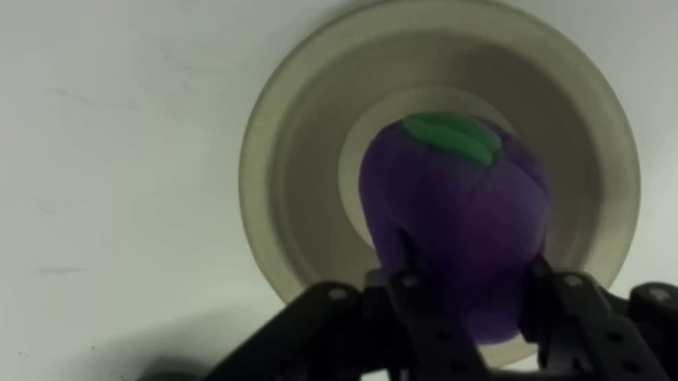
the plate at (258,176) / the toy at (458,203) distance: 4.2 in.
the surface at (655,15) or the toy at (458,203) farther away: The surface at (655,15).
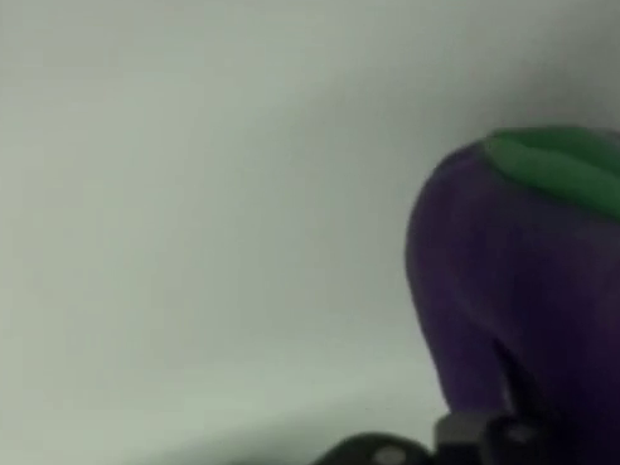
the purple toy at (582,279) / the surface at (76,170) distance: 6.0 in.
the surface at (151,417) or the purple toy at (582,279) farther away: The surface at (151,417).
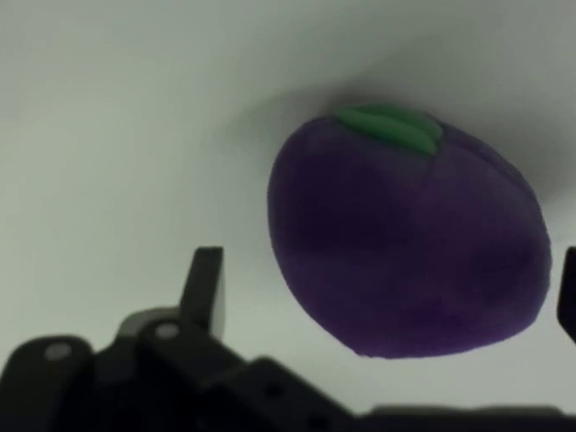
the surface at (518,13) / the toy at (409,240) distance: 3.2 in.
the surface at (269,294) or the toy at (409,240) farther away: The surface at (269,294).
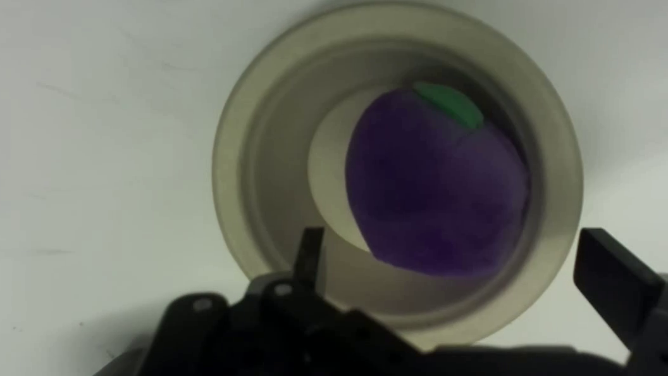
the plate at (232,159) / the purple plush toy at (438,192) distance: 3.9 in.
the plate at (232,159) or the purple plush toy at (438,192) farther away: The plate.
